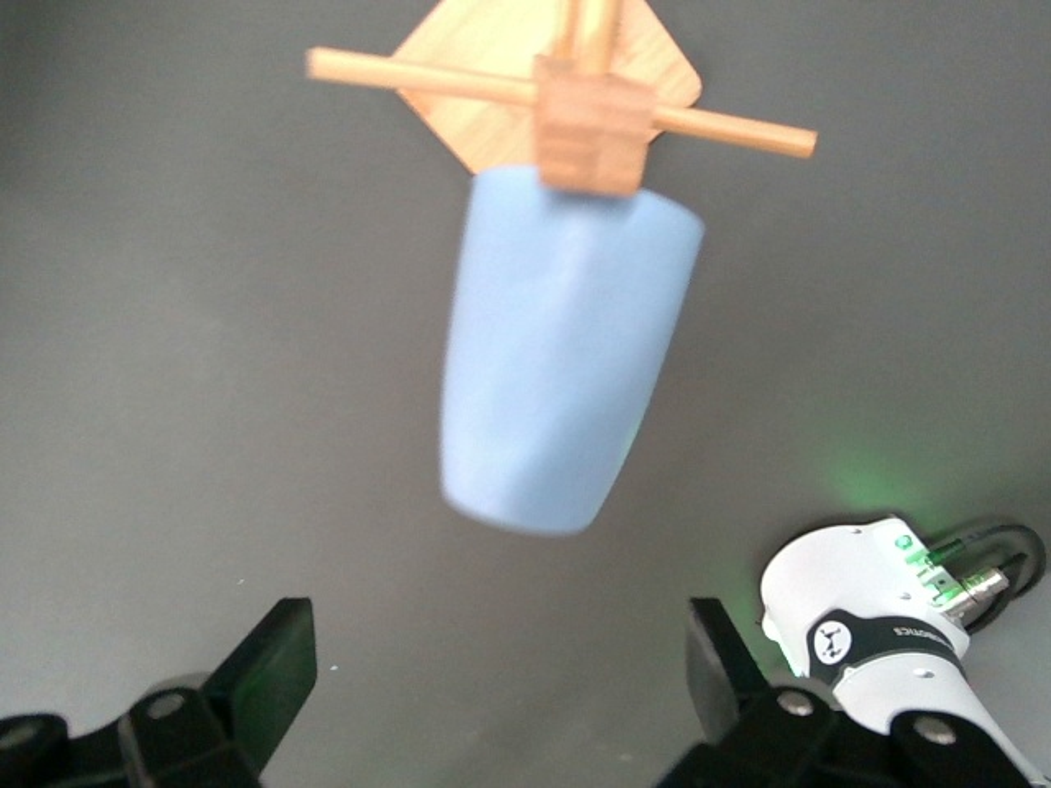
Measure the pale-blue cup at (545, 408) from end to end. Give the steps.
Physical size ≈ 10.0 cm
Opposite edges: (519, 531), (591, 195)
Size in pixels = √((591 − 519)² + (531 − 195)²) = 344 px
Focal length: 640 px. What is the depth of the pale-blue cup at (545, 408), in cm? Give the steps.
Distance = focal length × physical size ÷ size in pixels = 640 × 10.0 ÷ 344 = 18.6 cm
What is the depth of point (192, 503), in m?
0.62
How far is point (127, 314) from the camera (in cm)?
52.7
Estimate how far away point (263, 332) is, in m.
0.54
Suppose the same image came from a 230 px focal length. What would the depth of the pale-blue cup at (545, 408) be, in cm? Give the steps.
Distance = focal length × physical size ÷ size in pixels = 230 × 10.0 ÷ 344 = 6.7 cm
